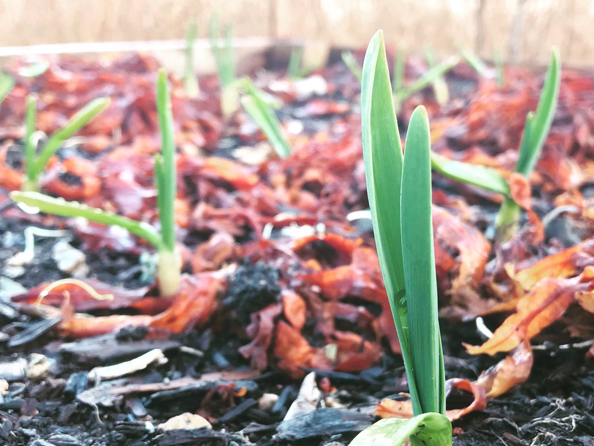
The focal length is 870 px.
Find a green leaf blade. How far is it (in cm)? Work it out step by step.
Location: (384, 181)
Opposite edges: (375, 34), (409, 380)
Size in the image = √((409 − 375)² + (380 − 34)²) = 348 px
Physical size ≈ 9.1 cm
Distance from the camera = focal length × physical size ÷ size in the image = 870 × 9.1 ÷ 348 = 22.8 cm
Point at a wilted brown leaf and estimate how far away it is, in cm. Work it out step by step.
Location: (507, 372)
Opposite edges: (484, 390), (531, 352)
Size in the image = √((531 − 484)² + (390 − 352)²) = 60 px
Physical size ≈ 2.0 cm
Distance from the camera = focal length × physical size ÷ size in the image = 870 × 2.0 ÷ 60 = 29.0 cm
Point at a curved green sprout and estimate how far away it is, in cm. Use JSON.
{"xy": [406, 308], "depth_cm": 22.2}
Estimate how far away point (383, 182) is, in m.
0.228
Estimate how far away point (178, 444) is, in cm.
27.9
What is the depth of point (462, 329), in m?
0.342
